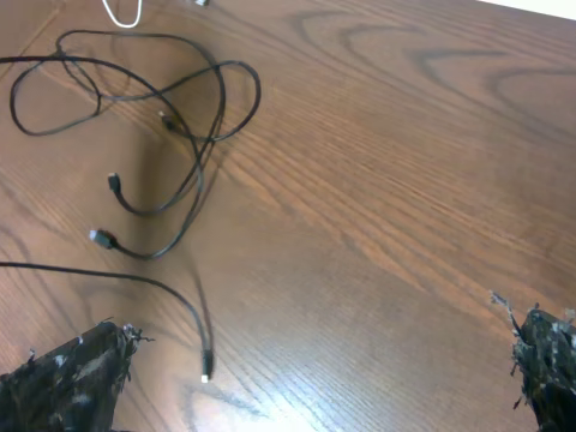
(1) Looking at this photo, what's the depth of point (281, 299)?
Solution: 41.7cm
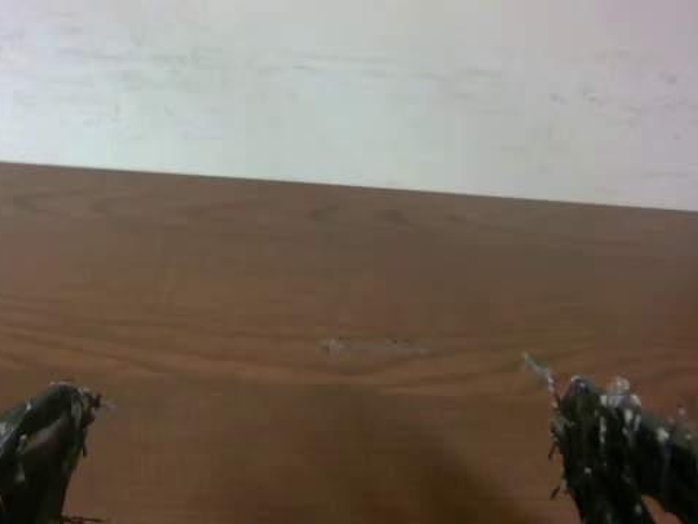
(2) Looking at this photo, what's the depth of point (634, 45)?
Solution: 54.8cm
